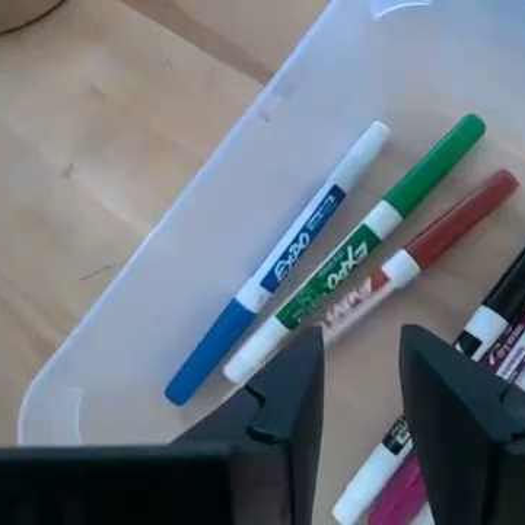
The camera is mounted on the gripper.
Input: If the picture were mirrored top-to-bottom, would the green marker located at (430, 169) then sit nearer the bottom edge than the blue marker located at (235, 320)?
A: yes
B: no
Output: A
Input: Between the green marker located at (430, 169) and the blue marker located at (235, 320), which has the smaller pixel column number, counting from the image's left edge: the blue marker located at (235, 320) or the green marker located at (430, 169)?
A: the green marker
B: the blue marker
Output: B
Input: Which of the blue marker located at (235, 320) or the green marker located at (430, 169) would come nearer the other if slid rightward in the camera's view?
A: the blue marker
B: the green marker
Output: A
